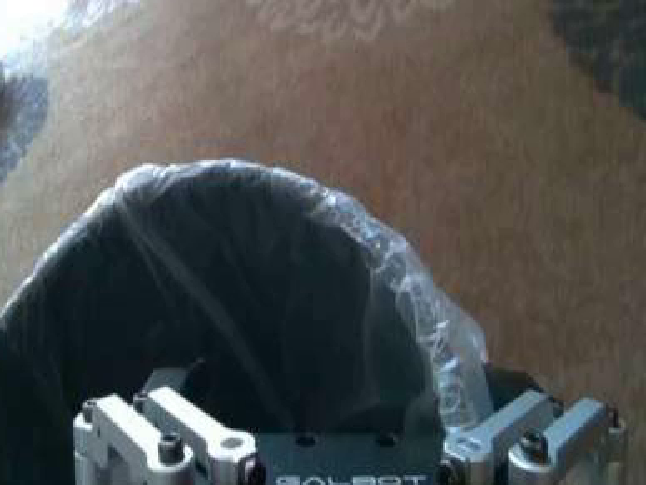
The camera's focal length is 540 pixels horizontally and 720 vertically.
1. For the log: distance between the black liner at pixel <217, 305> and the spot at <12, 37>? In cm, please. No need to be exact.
around 104 cm
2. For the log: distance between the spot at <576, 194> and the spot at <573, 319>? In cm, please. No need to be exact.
around 10 cm
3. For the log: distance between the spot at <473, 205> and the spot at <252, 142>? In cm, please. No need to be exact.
around 28 cm
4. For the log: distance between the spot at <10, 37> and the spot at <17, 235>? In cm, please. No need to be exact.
around 50 cm
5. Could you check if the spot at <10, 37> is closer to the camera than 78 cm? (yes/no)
no
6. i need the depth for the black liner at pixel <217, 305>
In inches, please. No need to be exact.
around 10 in
